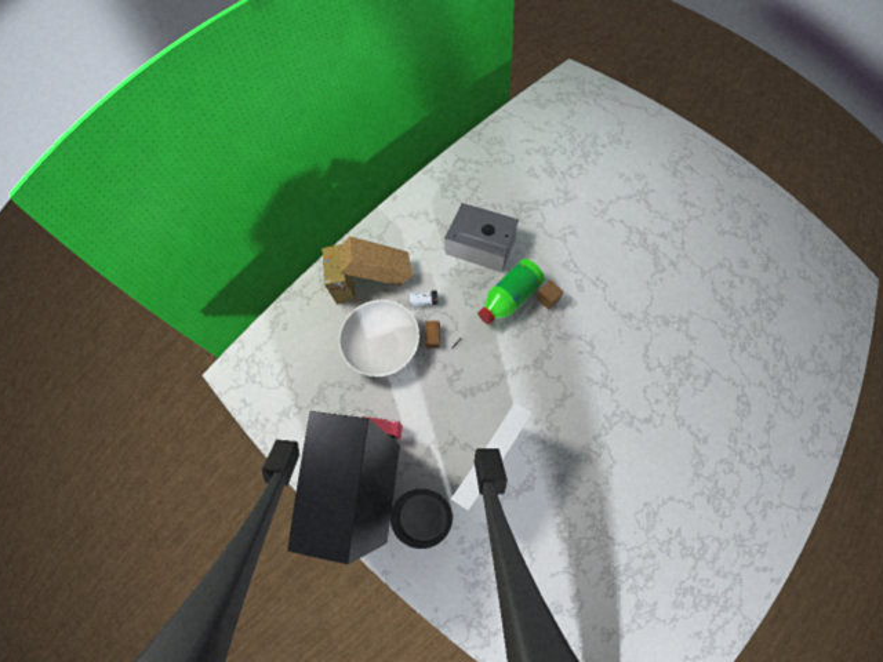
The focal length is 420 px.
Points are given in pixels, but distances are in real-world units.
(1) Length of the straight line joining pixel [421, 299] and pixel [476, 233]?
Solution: About 0.160 metres
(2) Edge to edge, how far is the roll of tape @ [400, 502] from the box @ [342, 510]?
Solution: About 0.007 metres
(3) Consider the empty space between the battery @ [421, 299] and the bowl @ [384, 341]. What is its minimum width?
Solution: About 0.025 metres
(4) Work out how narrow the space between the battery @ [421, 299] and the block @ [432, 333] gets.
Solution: About 0.035 metres
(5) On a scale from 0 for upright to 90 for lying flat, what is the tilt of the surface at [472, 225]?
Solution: About 90°
